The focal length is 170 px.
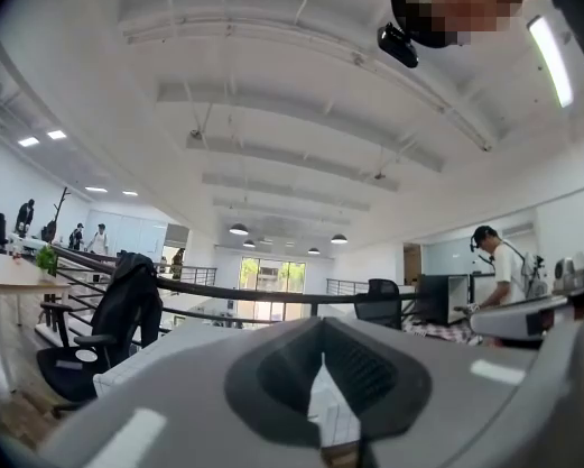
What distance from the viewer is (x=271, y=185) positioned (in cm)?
469.2

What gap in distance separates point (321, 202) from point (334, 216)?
3.794ft

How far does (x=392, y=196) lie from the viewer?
168.19 inches

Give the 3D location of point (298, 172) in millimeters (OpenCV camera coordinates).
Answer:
(142, -1505, 3976)

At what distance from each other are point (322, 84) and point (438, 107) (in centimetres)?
165.9

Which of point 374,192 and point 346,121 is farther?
point 374,192

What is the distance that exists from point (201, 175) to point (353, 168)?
4068 mm

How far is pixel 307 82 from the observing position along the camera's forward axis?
1.850 metres

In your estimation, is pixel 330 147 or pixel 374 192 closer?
pixel 330 147

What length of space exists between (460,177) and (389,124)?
1896 mm

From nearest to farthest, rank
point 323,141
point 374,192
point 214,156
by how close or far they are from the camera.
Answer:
point 323,141
point 214,156
point 374,192

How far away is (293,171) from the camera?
395.7cm

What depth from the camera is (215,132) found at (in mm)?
3022

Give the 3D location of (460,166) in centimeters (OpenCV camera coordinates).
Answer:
(337.6, -141.2, 229.6)

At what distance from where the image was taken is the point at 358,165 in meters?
3.555

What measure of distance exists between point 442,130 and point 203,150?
4.720 m

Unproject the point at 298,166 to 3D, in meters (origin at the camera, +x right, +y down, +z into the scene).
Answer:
(0.127, -1.514, 3.645)

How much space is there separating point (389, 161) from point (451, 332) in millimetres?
3014

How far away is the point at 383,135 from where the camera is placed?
250.9cm

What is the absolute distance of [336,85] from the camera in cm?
181.4

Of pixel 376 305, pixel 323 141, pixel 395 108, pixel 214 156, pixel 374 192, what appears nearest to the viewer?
pixel 376 305

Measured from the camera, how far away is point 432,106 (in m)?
1.470

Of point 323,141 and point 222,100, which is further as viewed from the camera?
point 323,141
